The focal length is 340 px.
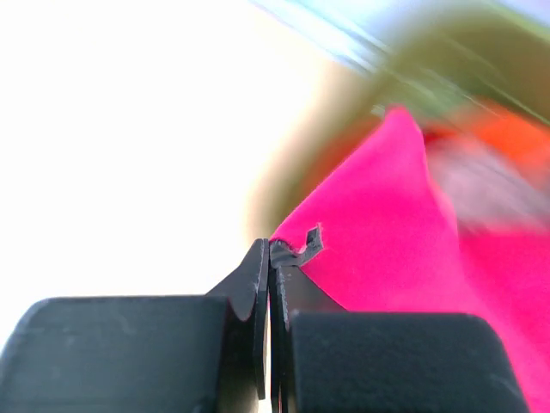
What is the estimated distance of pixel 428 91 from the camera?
35.6 cm

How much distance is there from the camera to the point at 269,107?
0.514 metres

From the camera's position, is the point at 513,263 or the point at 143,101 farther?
the point at 143,101

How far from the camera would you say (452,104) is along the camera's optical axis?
1.193ft

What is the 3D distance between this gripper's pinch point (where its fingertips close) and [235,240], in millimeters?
371

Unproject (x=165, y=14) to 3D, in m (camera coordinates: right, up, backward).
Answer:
(-0.172, 0.297, -0.516)

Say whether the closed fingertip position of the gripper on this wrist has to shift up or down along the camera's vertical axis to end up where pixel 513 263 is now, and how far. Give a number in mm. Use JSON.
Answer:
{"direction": "down", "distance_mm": 30}

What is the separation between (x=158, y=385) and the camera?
0.029m

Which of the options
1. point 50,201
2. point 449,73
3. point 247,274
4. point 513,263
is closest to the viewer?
point 247,274

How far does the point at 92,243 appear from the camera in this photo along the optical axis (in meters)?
0.555

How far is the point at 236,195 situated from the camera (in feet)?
1.746

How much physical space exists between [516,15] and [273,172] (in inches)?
13.29

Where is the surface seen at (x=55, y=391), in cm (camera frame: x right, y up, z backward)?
(-1.9, -1.6, -2.9)

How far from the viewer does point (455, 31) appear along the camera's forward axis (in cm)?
26.9

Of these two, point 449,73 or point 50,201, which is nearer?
point 449,73

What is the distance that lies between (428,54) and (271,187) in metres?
0.274

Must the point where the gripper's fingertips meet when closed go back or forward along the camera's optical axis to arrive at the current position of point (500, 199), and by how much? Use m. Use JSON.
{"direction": "forward", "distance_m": 0.146}

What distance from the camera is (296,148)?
493 millimetres

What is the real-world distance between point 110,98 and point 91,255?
0.260 m

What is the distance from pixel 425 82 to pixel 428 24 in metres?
0.077

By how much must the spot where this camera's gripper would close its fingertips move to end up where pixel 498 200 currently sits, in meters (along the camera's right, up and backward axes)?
(0.200, 0.023, -0.146)

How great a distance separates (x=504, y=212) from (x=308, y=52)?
337 mm

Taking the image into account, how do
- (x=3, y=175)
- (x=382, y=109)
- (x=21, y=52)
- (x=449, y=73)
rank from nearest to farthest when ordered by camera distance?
(x=449, y=73), (x=382, y=109), (x=21, y=52), (x=3, y=175)

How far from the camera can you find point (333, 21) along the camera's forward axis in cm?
47.6

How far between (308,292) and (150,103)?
2.019 ft

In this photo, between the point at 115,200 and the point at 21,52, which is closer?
the point at 21,52

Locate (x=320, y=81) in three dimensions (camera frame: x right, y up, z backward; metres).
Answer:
(0.062, 0.177, -0.477)
